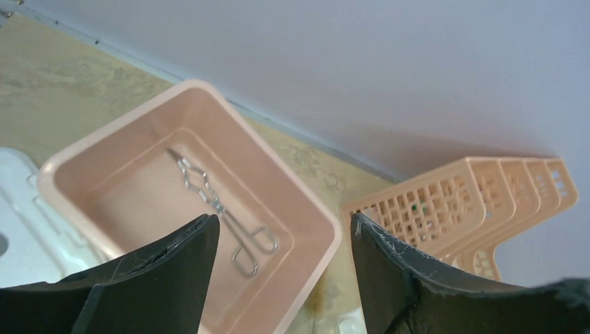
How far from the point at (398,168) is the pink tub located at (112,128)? 57 cm
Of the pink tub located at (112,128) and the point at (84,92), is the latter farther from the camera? yes
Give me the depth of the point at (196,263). 11 cm
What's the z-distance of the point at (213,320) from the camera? 42 cm
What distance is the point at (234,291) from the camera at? 45 cm
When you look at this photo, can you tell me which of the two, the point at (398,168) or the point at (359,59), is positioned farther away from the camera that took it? the point at (398,168)
